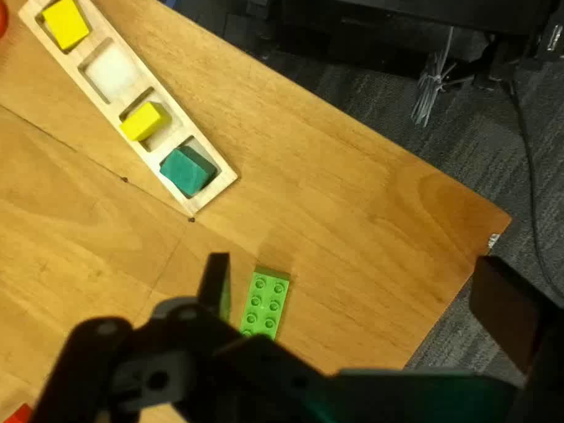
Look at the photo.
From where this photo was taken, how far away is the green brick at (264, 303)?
It's 381 mm away.
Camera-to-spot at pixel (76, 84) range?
Maybe 377 mm.
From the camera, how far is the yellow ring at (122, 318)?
No yellow ring in view, so I can't say.
